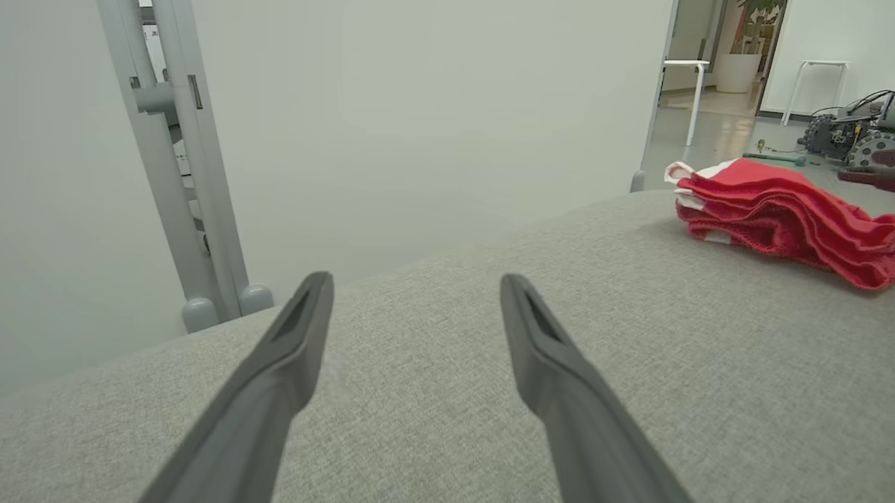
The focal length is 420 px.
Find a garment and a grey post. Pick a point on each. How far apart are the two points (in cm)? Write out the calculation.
Garment: at (796, 223), depth ≈ 27.1 cm
Grey post: at (171, 148), depth ≈ 45.8 cm
Gap in the image plane ≈ 53.0 cm
Depth gap = 45.8 − 27.1 = 18.7 cm
Distance = √(gap in the image plane² + depth gap²) = √(53.0² + 18.7²) = 56.2 cm
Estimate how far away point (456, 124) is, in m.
0.635
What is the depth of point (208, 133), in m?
0.465
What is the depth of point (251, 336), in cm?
24.7
